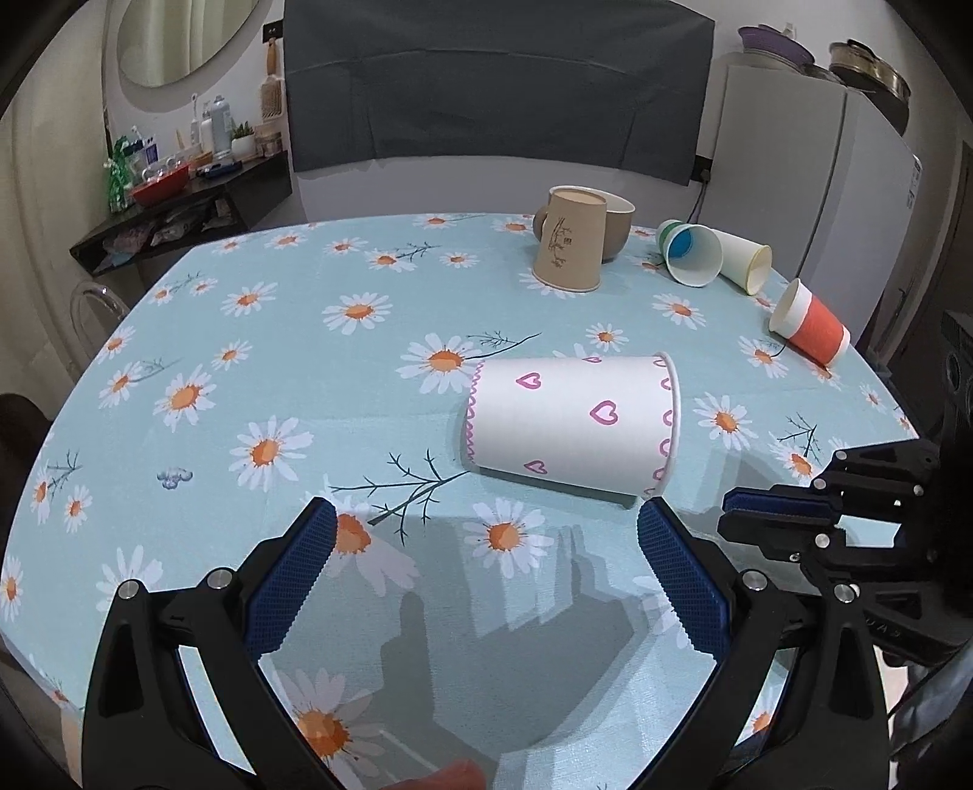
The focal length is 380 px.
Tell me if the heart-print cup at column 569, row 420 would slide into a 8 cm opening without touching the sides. yep
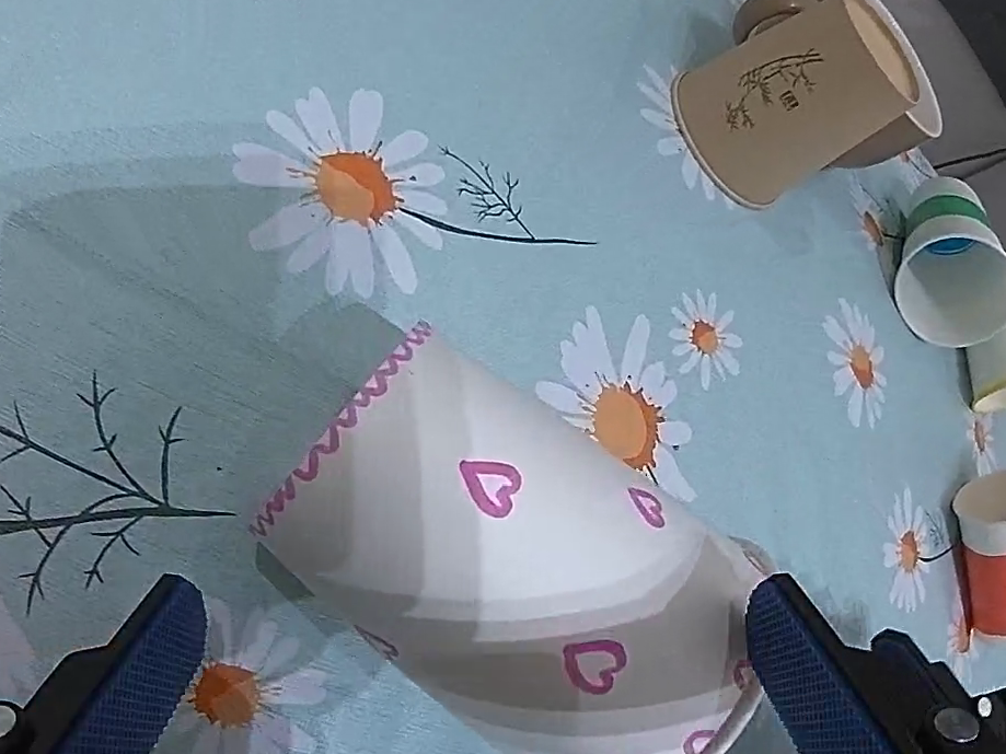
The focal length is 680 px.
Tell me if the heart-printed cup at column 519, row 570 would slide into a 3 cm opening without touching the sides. nope
